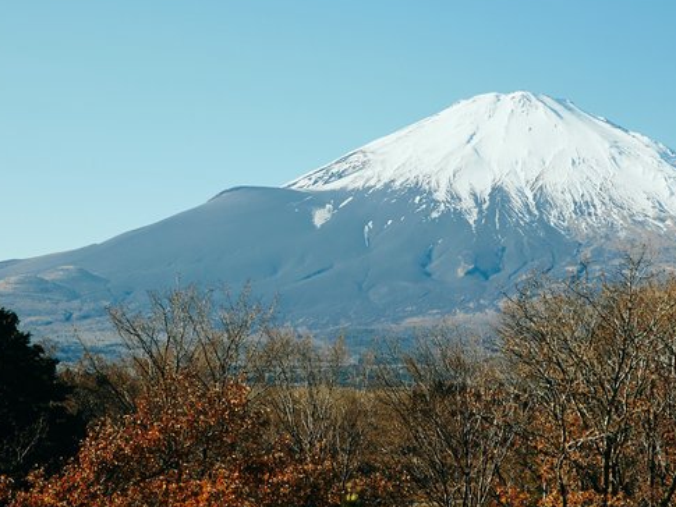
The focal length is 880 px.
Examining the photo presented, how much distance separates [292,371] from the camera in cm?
5102

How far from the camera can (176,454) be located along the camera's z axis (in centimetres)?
2186

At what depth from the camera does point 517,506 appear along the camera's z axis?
80.2ft

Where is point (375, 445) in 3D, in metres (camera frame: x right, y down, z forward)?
(2.17, 11.05, 50.05)

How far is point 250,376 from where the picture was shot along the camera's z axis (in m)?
45.8

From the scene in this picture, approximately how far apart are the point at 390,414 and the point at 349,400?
548 inches

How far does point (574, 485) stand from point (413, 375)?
17621mm

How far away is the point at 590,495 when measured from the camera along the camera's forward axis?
22808 millimetres

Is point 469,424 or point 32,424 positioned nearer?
point 469,424

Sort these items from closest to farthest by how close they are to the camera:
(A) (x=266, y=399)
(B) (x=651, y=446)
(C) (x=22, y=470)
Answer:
(B) (x=651, y=446) < (C) (x=22, y=470) < (A) (x=266, y=399)

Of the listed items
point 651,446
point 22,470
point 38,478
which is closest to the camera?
point 38,478

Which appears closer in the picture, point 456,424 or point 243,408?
point 243,408

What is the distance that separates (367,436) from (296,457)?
25.6 metres

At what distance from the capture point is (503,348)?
27306 mm

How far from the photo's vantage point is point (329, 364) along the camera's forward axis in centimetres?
5489

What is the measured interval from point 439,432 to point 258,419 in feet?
18.3

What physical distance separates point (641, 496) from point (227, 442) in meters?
11.2

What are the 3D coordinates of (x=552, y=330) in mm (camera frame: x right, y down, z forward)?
(5954, 2156, 24207)

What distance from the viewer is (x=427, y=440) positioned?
2869 cm

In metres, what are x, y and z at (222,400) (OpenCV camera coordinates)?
(-3.05, 3.88, 22.95)

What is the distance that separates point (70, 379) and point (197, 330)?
13.3 meters

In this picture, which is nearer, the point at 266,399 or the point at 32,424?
the point at 32,424

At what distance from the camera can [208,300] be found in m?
45.8
